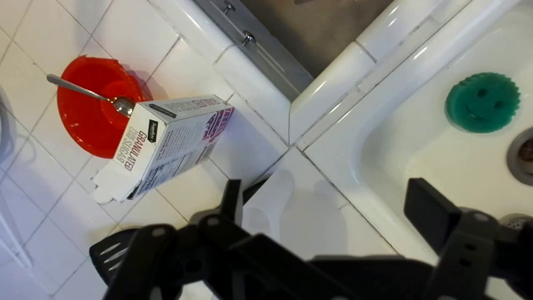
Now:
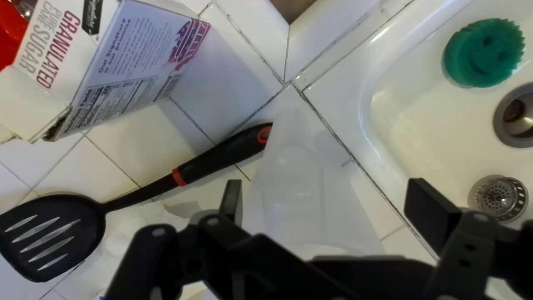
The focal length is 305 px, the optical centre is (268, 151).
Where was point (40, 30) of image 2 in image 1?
[127, 141]
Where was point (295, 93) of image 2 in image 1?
[298, 153]
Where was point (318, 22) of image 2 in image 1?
[310, 101]
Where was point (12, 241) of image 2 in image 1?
[104, 262]
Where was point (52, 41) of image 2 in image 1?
[133, 146]
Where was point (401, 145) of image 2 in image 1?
hidden
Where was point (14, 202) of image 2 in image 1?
[105, 233]
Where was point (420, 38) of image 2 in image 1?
[392, 107]
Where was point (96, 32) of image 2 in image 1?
[154, 141]
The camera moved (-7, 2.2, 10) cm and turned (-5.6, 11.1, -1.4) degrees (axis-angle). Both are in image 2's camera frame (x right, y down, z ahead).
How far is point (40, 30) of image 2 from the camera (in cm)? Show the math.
Same point in image 1: (127, 141)
Lens distortion: small
With the camera's turn undone = (127, 141) rotated by (5.6, -11.1, 1.4) degrees = (46, 103)
Shift in y = 103 - 30 = 73 px
Pixels from centre = 103 - 151 = -48 px
Depth = (focal length * move down - pixels from centre * move ahead) / shift = (305 * 2.2 - (-48) * 10) / 73 = (671 - (-480)) / 73 = 1151 / 73 = 15.8 cm
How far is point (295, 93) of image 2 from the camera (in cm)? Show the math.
Same point in image 1: (298, 153)
Lens distortion: small
With the camera's turn undone = (298, 153) rotated by (5.6, -11.1, 1.4) degrees = (239, 123)
Shift in x = 239 - 295 = -56 px
Pixels from centre = 239 - 268 = -29 px
Depth = (focal length * move right - pixels from centre * move ahead) / shift = (305 * (-7) - (-29) * 10) / (-56) = (-2135 - (-290)) / (-56) = -1845 / (-56) = 32.9 cm
